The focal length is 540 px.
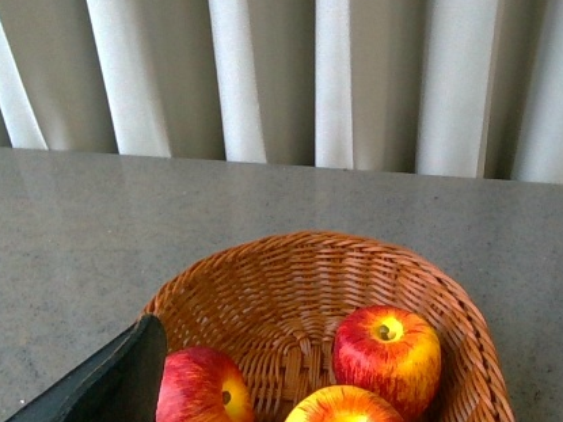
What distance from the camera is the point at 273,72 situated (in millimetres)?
645

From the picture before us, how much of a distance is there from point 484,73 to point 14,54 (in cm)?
55.1

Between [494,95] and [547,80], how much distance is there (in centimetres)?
6.0

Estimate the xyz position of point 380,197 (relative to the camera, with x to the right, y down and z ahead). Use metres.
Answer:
(0.117, -0.016, 0.629)

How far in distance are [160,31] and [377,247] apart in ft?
1.30

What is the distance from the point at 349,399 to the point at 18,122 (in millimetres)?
648

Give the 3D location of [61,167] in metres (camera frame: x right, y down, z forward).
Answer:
(-0.287, -0.057, 0.738)

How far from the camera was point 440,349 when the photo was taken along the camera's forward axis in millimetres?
327

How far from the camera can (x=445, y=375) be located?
337mm

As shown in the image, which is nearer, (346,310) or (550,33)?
(346,310)

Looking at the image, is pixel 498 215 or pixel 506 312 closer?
pixel 506 312

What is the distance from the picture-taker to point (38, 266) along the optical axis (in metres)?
0.54

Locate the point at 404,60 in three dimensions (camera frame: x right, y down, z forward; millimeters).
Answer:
(143, -174, 617)

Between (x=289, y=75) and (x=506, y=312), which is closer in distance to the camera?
(x=506, y=312)

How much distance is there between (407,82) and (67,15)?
421 millimetres

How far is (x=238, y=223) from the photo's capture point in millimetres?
593

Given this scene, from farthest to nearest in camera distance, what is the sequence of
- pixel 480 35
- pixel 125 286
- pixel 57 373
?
1. pixel 480 35
2. pixel 125 286
3. pixel 57 373

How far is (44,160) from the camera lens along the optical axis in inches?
29.82

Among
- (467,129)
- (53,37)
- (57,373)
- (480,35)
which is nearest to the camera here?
(57,373)

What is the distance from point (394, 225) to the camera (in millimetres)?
575

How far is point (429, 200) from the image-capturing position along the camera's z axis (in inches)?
24.53

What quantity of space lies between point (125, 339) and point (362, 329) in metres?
0.26

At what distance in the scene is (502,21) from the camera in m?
0.57
